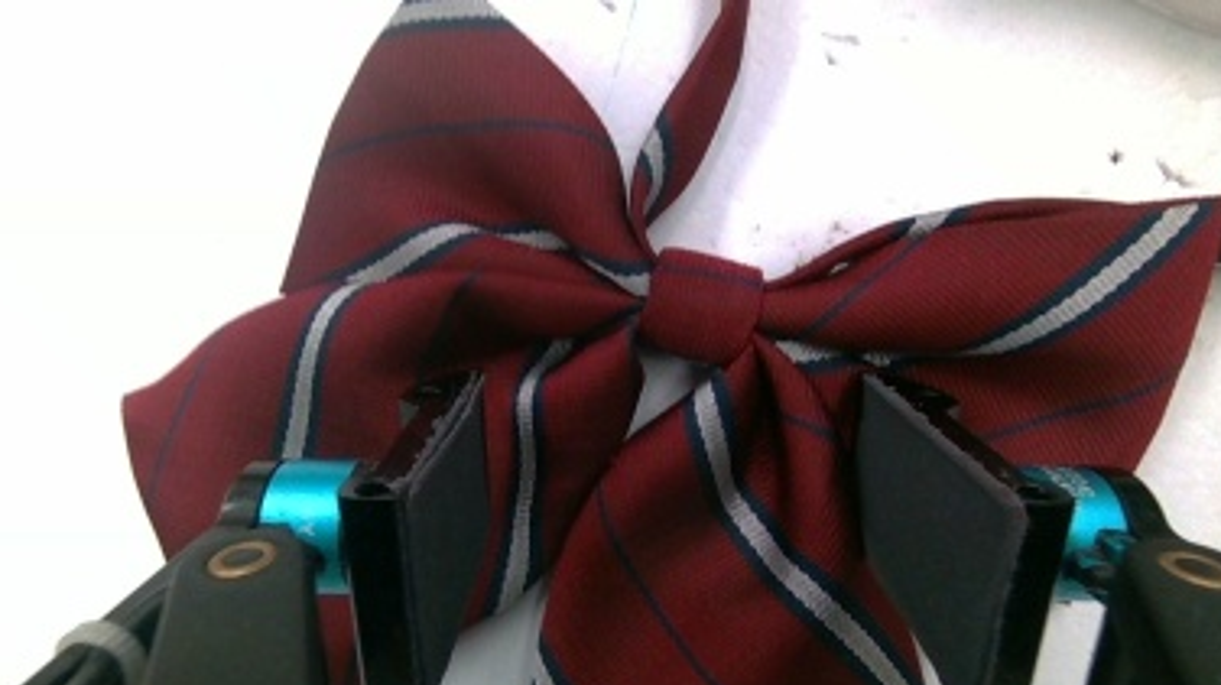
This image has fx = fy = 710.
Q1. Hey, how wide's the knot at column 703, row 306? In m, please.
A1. Somewhere near 0.015 metres.

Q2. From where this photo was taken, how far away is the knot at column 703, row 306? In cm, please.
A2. Estimated at 9.7 centimetres.

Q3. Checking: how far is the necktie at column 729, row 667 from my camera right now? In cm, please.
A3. 9.7 centimetres.

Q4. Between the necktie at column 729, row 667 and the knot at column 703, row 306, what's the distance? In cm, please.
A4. The distance is about 5.0 centimetres.

